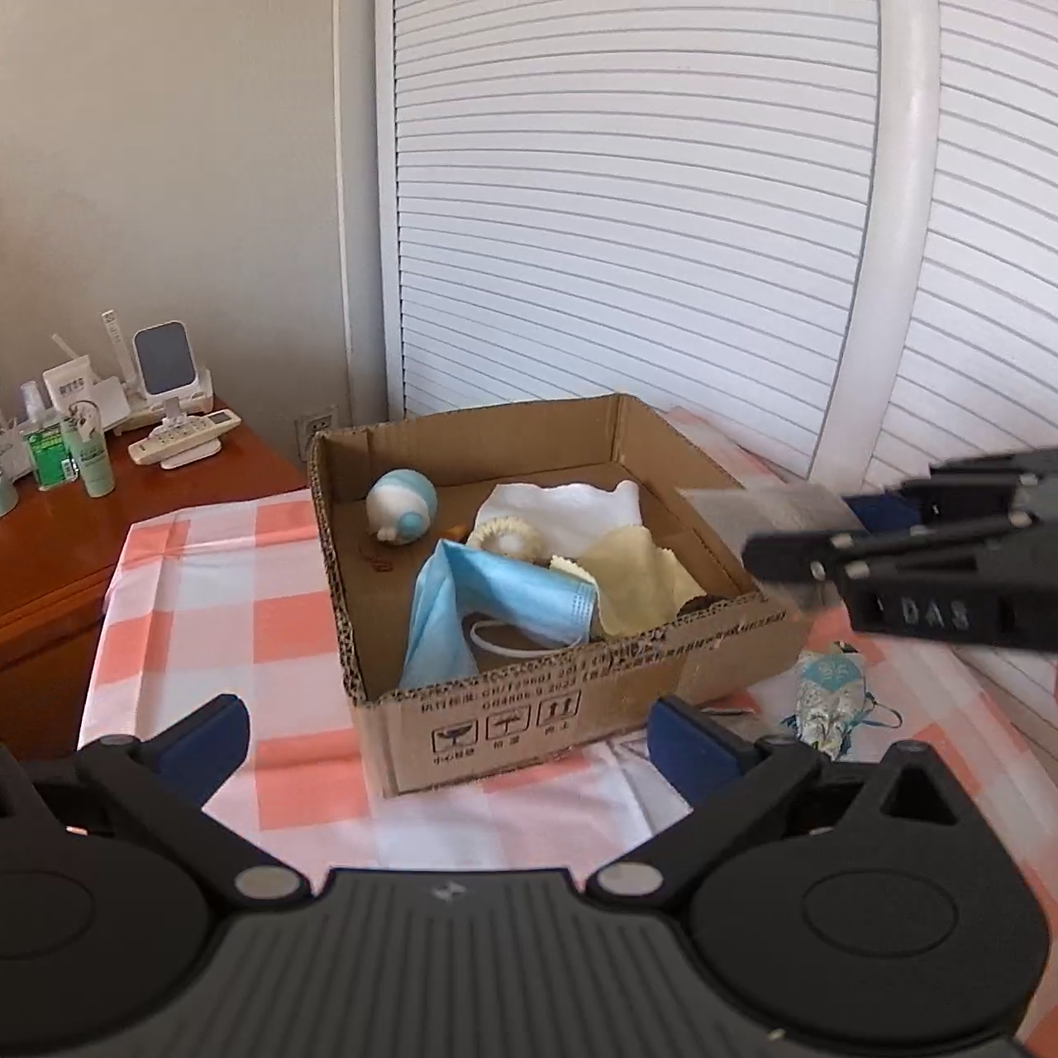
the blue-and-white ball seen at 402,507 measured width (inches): 2
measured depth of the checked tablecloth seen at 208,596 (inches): 15
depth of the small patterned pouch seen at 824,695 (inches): 11
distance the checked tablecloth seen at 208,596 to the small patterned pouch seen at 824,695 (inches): 15
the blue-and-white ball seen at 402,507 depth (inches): 15
